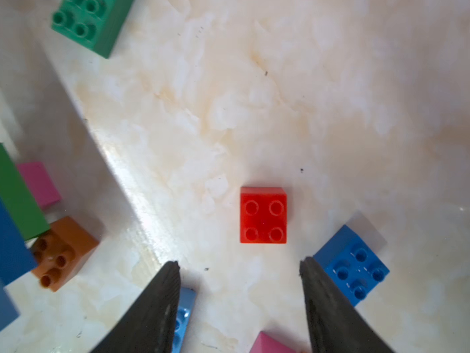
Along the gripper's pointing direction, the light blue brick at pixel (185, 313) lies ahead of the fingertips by 27 millimeters.
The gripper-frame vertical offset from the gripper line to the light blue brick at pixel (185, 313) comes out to 75 millimeters down.
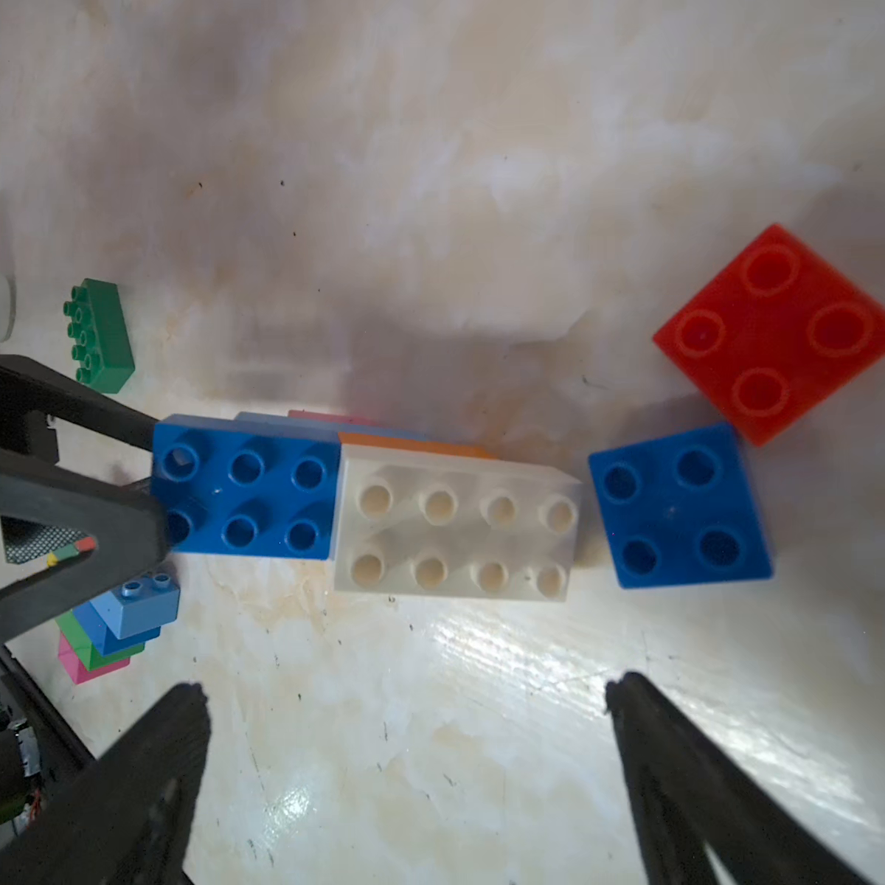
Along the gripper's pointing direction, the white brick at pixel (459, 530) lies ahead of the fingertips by 41 millimeters.
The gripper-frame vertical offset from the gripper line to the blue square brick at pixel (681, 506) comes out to 19 millimeters up.
